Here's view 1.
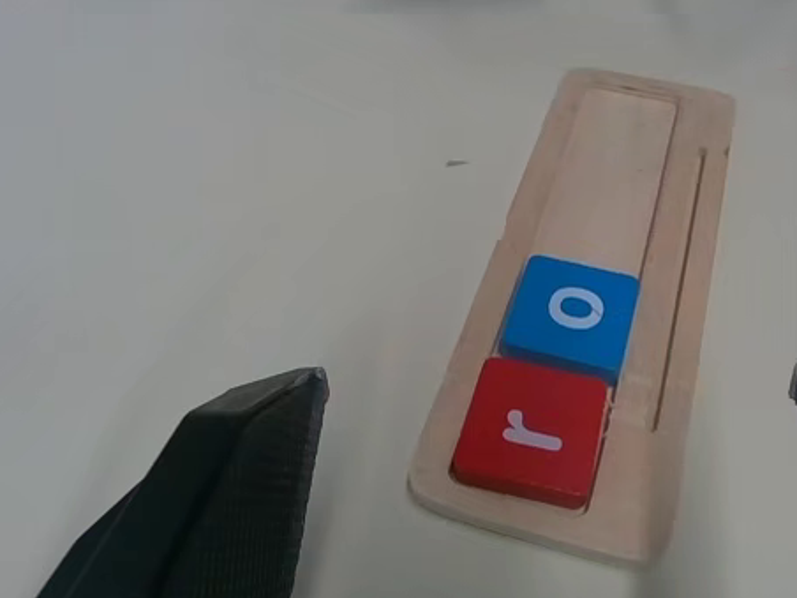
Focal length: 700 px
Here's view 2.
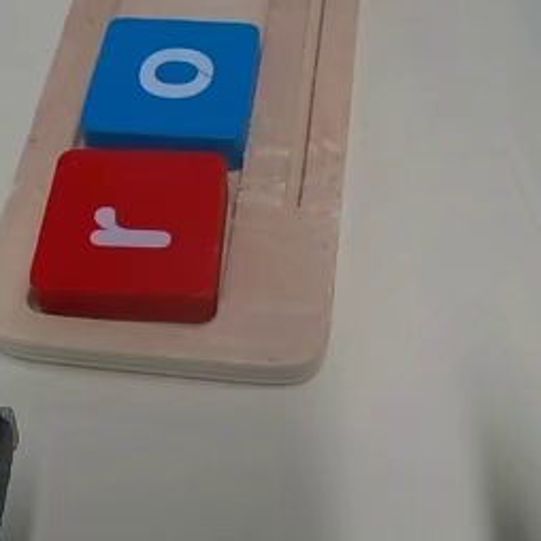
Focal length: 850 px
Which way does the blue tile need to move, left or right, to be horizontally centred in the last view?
Right

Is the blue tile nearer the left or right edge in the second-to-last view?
Right

